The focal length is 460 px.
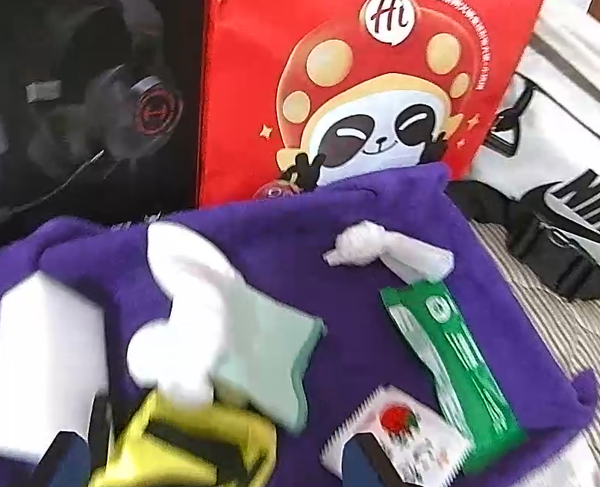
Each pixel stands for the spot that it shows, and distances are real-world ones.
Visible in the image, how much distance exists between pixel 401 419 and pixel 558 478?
13.2 cm

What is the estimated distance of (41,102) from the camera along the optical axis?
0.608 ft

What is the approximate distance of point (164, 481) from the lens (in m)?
0.173

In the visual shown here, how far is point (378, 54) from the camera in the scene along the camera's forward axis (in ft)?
0.823

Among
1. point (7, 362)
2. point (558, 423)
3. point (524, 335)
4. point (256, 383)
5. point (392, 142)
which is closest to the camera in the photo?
point (7, 362)

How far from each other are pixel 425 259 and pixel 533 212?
12.8 centimetres

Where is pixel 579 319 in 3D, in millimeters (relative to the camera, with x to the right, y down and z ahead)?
(246, 53, 344)

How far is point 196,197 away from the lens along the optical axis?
0.927ft

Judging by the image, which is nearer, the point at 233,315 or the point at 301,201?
the point at 233,315

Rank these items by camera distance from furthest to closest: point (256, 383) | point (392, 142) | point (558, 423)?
point (392, 142)
point (558, 423)
point (256, 383)

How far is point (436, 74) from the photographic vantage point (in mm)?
277

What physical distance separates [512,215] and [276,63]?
0.808 feet

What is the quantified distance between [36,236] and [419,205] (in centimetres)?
25.3

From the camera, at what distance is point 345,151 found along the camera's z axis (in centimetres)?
29.4

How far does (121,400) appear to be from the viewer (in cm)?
21.1

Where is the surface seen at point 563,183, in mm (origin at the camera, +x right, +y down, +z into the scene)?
(220, -58, 335)

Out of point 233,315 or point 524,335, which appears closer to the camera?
point 233,315

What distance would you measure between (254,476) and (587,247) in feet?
1.134

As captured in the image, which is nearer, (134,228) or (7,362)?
(7,362)

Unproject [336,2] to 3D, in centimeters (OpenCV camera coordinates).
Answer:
(2.4, -12.7, 21.9)

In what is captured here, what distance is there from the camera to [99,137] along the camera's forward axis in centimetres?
21.7

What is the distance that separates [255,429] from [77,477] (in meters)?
0.110

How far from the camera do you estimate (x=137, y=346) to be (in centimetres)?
20.2
